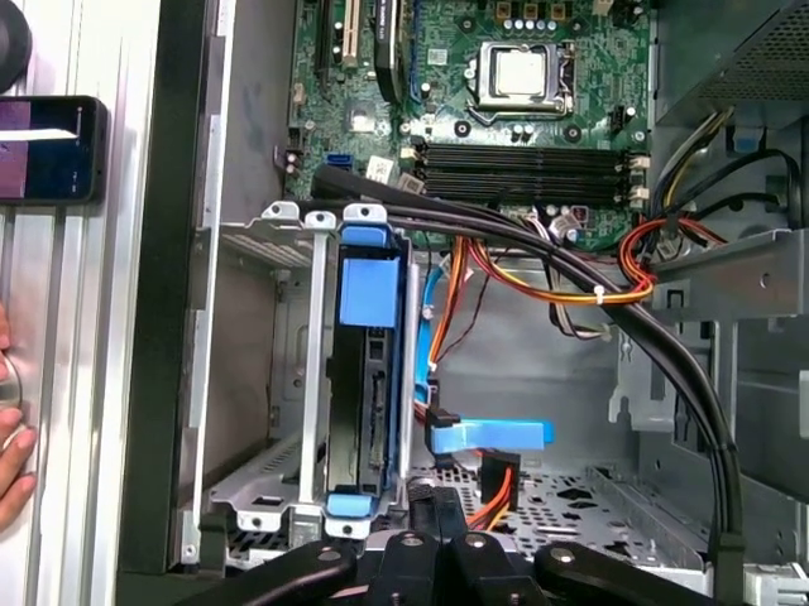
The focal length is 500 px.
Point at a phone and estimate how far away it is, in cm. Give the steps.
Position in the image: (52, 135)
Opposite edges: (54, 96), (54, 205)
Span in the image = 205 - 96 = 109 px
Real span: about 8.0 cm
Depth = focal length * real span / span in the image = 500 * 8.0 / 109 = 36.7 cm
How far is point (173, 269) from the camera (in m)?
0.184
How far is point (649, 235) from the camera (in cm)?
31.9
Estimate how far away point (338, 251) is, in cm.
20.2
